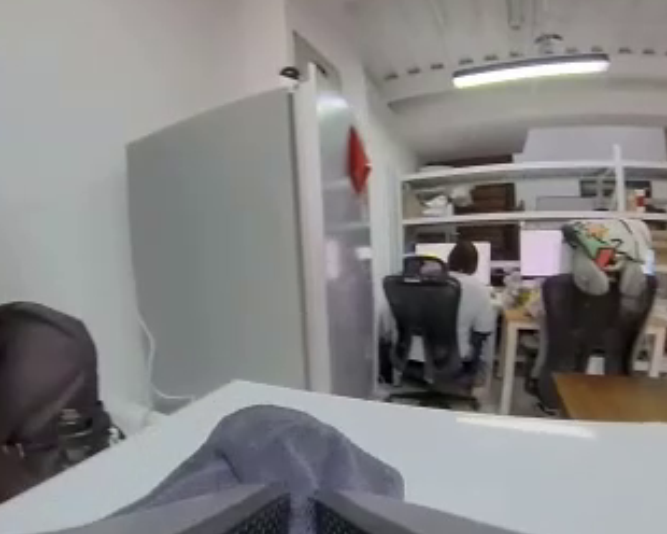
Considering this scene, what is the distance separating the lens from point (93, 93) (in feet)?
2.362

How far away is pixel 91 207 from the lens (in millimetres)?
714

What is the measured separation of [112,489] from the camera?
0.138 metres

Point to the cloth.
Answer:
(276, 457)

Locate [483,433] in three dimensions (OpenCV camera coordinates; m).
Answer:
(0.109, 0.114, 0.201)

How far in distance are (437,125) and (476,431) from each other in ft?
11.814

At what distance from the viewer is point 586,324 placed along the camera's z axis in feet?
4.111

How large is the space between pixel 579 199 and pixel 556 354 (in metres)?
3.166

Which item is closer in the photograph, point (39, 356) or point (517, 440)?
point (517, 440)

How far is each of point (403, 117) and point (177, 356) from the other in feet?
11.287

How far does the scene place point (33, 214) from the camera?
1.889 feet

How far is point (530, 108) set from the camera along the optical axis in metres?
2.871

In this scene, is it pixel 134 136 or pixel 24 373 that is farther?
pixel 134 136

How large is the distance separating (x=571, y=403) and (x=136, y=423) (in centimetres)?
119.1

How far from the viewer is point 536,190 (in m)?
3.852

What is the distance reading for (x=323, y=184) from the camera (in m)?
0.634

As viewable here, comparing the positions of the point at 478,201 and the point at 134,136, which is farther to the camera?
the point at 478,201

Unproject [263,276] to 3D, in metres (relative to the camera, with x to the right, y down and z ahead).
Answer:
(-0.147, 0.019, 0.674)
